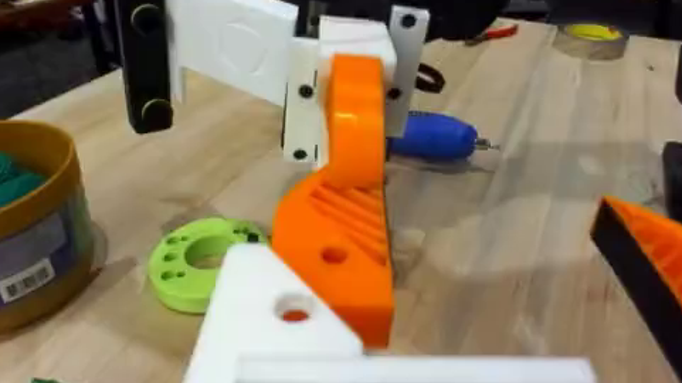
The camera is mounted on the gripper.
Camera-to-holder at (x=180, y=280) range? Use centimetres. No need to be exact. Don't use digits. thirty-seven centimetres
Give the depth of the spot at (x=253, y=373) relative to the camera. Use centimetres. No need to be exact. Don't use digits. nine centimetres
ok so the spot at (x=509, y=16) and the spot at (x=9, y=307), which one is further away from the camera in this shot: the spot at (x=509, y=16)
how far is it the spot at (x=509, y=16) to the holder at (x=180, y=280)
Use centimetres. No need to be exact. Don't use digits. one hundred four centimetres
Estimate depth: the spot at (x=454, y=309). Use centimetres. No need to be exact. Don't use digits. thirty-seven centimetres
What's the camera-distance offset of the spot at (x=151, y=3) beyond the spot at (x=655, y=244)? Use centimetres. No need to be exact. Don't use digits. sixteen centimetres
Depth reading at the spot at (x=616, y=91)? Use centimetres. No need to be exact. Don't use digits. sixty-six centimetres
